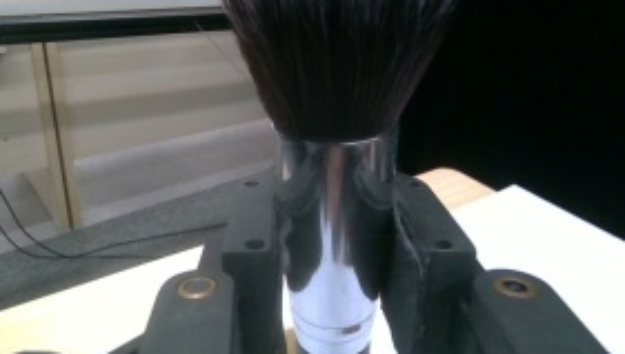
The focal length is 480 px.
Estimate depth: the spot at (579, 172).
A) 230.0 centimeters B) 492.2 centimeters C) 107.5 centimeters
C
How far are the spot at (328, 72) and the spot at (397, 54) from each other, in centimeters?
1.0 centimeters
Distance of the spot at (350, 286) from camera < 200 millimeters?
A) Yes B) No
A
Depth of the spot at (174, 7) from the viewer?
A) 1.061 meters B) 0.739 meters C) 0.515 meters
A
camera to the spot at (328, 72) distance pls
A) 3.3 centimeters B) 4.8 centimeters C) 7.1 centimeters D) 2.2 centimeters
C
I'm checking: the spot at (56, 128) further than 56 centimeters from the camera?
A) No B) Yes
B
